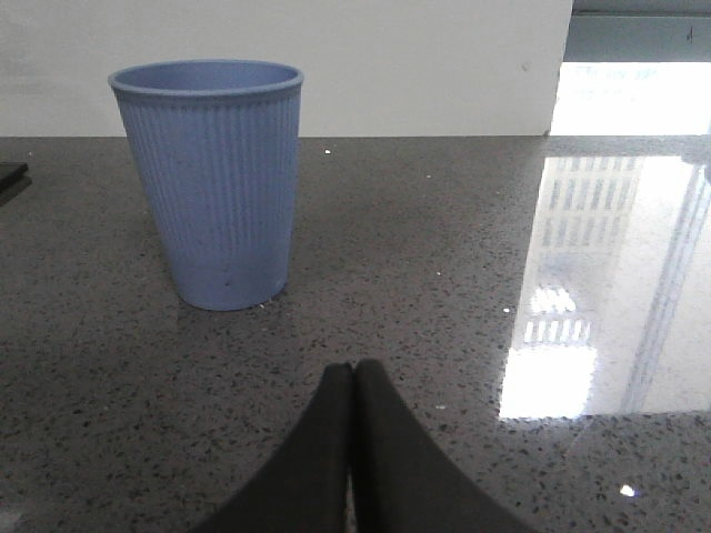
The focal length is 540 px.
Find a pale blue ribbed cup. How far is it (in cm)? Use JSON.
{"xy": [211, 183], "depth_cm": 21.9}
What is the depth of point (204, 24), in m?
0.494
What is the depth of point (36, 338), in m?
0.247
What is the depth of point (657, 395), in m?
0.220
